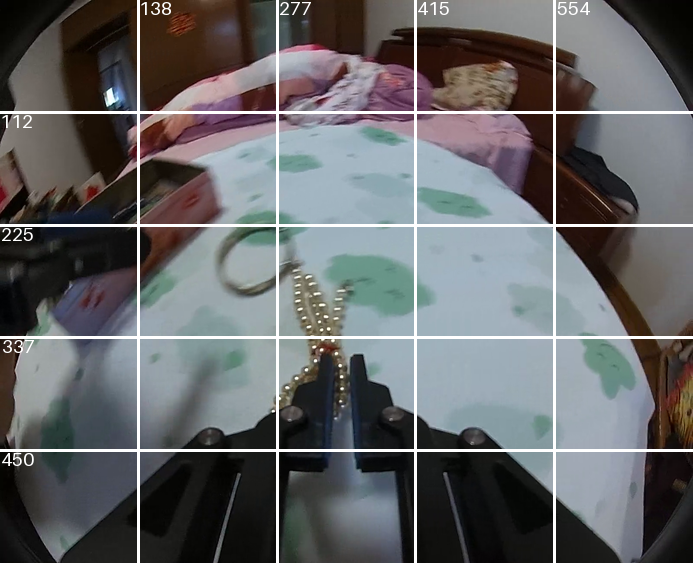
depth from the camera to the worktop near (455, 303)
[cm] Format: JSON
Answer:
{"answer_cm": 15.3}
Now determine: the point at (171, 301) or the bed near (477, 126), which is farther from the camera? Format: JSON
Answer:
{"answer": "bed near (477, 126)"}
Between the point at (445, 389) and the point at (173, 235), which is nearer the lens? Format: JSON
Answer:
{"answer": "point at (445, 389)"}
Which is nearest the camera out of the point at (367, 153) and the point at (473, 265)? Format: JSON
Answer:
{"answer": "point at (473, 265)"}
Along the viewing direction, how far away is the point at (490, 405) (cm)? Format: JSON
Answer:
{"answer_cm": 11.1}
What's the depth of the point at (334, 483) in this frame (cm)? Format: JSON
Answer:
{"answer_cm": 9.7}
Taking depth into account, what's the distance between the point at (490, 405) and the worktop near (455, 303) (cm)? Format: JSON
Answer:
{"answer_cm": 6.6}
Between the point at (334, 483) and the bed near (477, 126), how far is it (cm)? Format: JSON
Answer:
{"answer_cm": 130.6}
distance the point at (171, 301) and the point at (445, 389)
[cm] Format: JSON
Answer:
{"answer_cm": 18.8}
